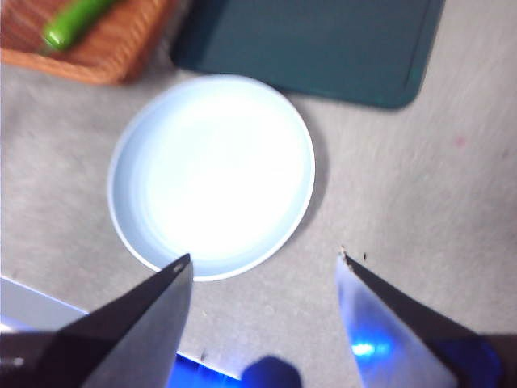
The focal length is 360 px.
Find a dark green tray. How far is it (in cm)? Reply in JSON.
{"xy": [323, 44], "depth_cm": 37.3}
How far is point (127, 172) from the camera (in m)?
0.37
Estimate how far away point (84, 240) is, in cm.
37.2
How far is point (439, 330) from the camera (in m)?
0.08
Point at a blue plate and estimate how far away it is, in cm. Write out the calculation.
Location: (212, 173)
Endpoints: (114, 150), (308, 203)
Size in pixels = √((308 - 114)² + (203 - 150)²) = 201 px
Actual size ≈ 20.0 cm
Depth = focal length · actual size / size in pixels = 360 · 20.0 / 201 = 35.8 cm
